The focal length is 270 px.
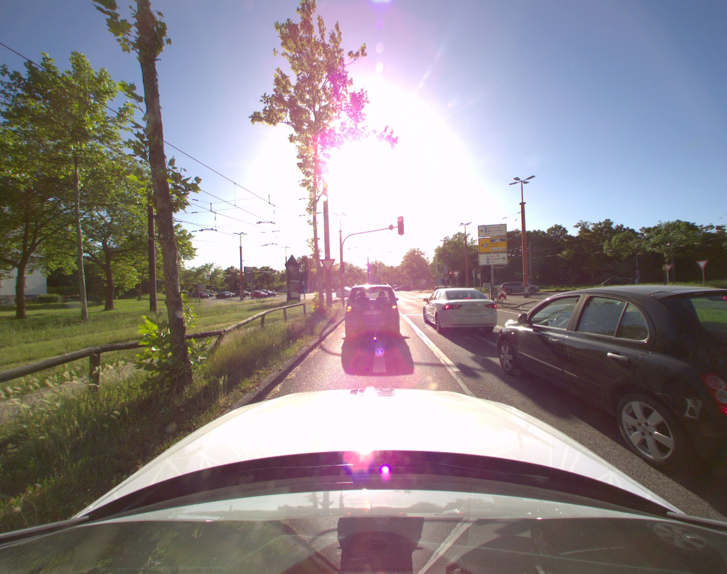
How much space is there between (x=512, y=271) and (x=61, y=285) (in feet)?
316

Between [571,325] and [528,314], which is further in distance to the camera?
[528,314]

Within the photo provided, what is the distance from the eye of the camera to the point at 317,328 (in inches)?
354

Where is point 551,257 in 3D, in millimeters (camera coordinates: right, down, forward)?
(39348, -5834, 58396)

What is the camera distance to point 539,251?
59.1 metres

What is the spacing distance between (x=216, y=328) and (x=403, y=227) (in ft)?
45.6

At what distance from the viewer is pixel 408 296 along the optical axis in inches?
1653

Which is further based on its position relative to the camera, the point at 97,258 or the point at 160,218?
the point at 97,258

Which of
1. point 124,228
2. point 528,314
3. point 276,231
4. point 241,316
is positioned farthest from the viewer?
point 124,228

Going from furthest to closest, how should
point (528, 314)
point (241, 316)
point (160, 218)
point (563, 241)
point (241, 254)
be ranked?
point (563, 241) > point (241, 254) > point (241, 316) > point (528, 314) > point (160, 218)

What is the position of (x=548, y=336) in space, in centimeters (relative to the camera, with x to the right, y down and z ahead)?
(239, 68, 362)

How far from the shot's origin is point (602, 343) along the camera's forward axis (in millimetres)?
2793

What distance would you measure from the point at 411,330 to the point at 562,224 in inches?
2915

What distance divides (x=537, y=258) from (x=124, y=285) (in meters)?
73.7

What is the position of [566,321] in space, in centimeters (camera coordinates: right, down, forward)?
(260, 47, 358)

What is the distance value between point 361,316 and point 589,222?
75.9 meters

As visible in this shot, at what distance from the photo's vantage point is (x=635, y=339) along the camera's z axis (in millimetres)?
2518

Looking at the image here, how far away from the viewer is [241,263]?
5140cm

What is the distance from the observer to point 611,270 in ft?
191

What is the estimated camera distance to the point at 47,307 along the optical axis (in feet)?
99.4

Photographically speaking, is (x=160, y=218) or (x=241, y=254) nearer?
(x=160, y=218)

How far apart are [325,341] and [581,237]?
75401mm

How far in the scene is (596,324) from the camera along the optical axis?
317cm
